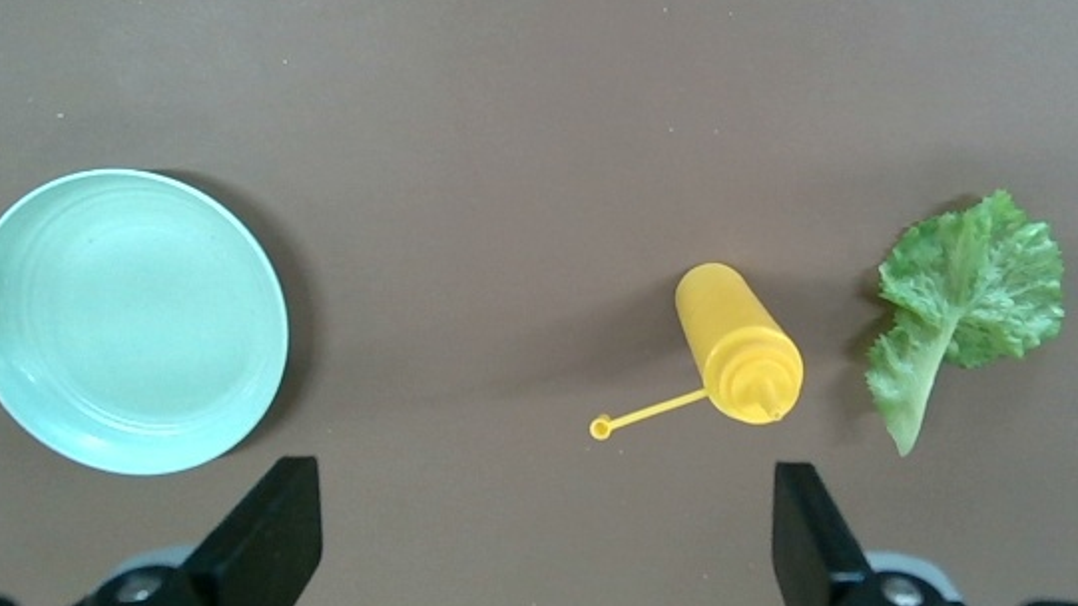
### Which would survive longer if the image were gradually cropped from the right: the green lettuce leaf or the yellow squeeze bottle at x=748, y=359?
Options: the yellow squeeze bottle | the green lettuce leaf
the yellow squeeze bottle

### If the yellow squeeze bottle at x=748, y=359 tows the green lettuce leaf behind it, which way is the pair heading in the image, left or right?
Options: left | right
left

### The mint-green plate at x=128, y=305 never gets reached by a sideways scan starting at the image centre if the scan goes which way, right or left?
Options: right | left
right

